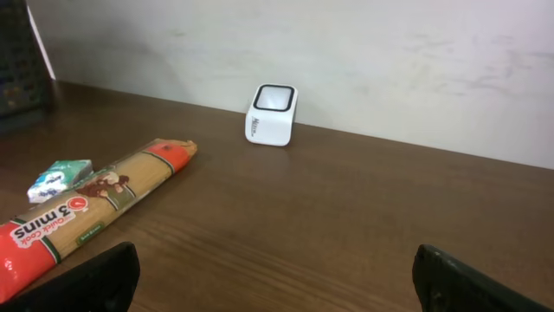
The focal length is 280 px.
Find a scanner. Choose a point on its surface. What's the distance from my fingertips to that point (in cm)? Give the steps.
Where the fingertips would meet: pixel (273, 258), depth ~ 9.5 cm
Scanner: pixel (273, 114), depth ~ 53.2 cm
Forward = object depth - fingertip depth = 53.2 - 9.5 = 43.7 cm
Right of the fingertips ~ -0.1 cm
Down from the fingertips ~ -11.0 cm
Total distance = sqrt(forward**2 + right**2 + down**2) = sqrt(43.7**2 + (-0.1)**2 + (-11.0)**2) = 45.1 cm
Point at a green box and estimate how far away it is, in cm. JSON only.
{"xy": [61, 178], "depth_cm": 37.3}
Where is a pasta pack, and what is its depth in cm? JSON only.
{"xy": [86, 212], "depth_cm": 31.6}
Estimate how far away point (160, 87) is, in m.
0.777
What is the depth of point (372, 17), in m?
0.514
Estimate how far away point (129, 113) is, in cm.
68.2
